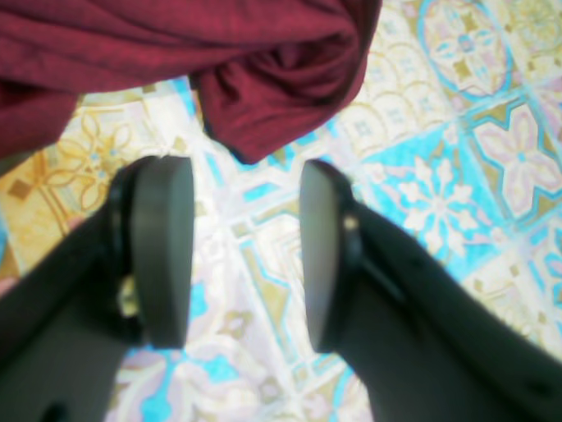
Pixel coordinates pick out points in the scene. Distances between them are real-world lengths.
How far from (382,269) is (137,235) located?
0.148 feet

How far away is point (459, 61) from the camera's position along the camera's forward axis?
12.84 inches

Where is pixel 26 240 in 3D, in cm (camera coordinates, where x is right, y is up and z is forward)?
(-10.4, -1.2, 17.5)

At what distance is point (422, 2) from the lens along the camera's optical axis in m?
0.325

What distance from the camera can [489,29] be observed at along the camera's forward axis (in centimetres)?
35.0

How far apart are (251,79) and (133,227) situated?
0.549 feet

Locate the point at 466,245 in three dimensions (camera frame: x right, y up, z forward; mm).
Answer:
(112, -21, 285)

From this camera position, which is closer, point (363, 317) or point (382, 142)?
point (363, 317)

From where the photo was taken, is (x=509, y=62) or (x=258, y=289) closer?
(x=258, y=289)

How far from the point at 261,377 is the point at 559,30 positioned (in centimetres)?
37.5

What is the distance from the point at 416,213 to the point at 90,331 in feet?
0.746

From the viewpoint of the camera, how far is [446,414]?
0.212ft

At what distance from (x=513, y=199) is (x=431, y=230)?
77 mm

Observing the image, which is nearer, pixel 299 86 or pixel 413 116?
pixel 299 86

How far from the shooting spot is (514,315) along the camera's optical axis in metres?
0.285

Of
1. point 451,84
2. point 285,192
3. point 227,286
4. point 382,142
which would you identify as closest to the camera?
point 227,286

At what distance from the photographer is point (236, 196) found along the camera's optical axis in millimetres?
225

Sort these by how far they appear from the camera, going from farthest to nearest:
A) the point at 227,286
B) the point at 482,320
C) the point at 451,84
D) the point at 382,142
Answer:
the point at 451,84
the point at 382,142
the point at 227,286
the point at 482,320

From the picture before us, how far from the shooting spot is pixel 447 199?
28.8 cm

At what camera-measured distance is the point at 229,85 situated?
0.223 m

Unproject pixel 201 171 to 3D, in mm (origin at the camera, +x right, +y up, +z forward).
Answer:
(-40, 20, 219)

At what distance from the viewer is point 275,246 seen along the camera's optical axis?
0.228 m

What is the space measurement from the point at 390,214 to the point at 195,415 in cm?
15.1
